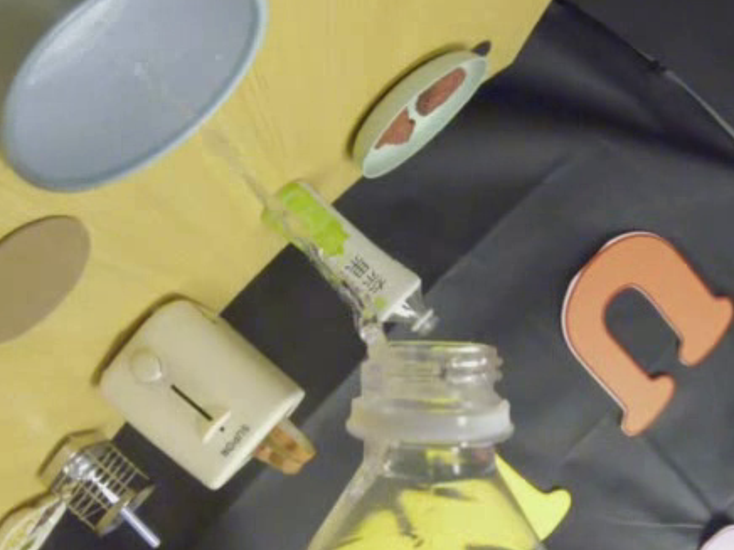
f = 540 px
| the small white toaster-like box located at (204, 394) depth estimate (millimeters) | 467 |
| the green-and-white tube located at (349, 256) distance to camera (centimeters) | 53.3 |
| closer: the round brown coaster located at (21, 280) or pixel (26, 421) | round brown coaster located at (21, 280) |
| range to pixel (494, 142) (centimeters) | 80.2 |
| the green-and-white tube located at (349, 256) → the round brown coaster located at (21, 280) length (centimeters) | 30.5 |
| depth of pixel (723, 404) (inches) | 32.3 |
